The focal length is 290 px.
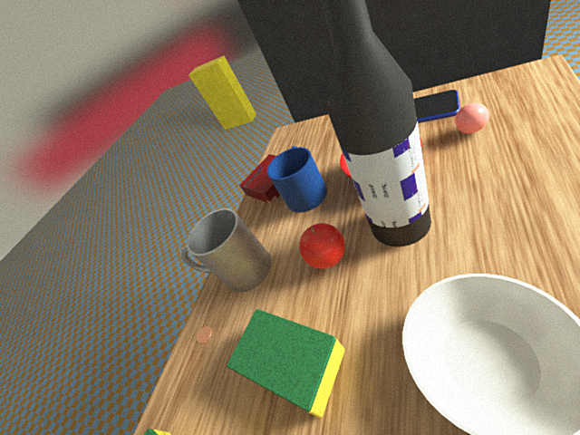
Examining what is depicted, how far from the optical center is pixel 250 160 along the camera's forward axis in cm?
250.8

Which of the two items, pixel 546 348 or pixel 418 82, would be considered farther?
pixel 418 82

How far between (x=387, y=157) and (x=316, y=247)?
0.457 feet

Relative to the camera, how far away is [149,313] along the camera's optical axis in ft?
5.900

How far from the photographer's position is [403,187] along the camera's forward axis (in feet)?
0.981

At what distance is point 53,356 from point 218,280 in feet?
7.156

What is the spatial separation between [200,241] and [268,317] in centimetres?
15.3

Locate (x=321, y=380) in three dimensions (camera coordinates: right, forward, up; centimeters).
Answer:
(2.9, 27.5, -15.2)

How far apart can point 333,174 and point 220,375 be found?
35.0 cm

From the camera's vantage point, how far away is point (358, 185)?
0.320 meters

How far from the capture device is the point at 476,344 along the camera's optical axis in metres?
0.267

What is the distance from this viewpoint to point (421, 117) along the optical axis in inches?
19.83

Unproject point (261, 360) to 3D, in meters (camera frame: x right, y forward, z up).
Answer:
(-0.030, 0.308, -0.150)

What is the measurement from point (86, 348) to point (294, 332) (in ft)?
6.880

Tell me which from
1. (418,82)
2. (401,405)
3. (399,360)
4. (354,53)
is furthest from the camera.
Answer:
(418,82)

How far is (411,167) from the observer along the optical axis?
0.288 meters

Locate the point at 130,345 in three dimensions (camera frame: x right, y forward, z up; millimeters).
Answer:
(-913, 1687, -736)

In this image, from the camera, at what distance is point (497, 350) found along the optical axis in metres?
0.259

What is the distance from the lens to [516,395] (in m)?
0.235

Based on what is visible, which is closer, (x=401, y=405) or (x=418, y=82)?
(x=401, y=405)

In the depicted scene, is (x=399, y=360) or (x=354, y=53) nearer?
(x=354, y=53)

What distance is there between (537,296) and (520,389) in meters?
0.076

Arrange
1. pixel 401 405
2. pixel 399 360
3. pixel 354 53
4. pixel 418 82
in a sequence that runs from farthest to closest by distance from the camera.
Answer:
pixel 418 82 → pixel 399 360 → pixel 401 405 → pixel 354 53
